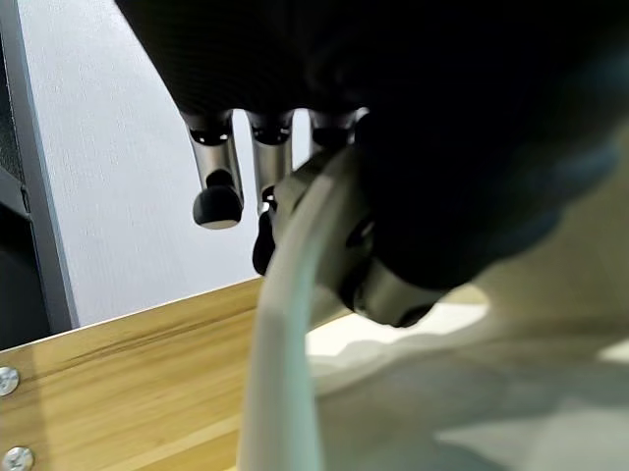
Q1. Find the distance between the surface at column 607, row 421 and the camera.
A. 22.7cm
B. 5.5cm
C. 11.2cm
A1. C

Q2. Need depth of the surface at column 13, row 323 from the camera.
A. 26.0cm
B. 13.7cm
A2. B

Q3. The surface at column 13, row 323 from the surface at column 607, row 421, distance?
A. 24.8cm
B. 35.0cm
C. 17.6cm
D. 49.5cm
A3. A

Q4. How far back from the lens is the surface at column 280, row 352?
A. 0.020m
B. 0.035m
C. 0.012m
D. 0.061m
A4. D

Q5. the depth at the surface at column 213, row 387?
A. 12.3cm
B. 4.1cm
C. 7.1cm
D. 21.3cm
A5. A

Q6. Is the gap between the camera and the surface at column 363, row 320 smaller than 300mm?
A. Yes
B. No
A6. A

